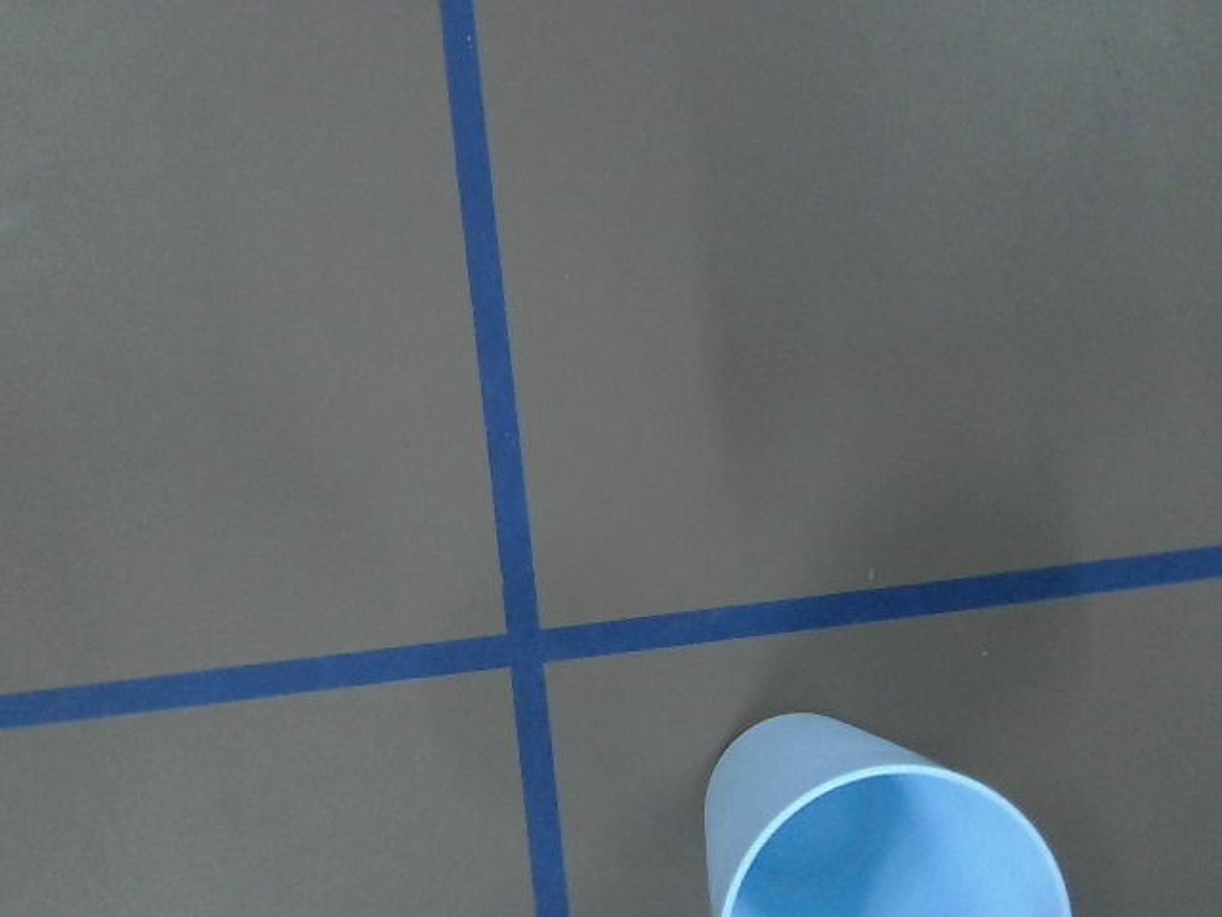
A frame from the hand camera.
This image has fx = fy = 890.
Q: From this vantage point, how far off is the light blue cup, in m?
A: 0.273 m
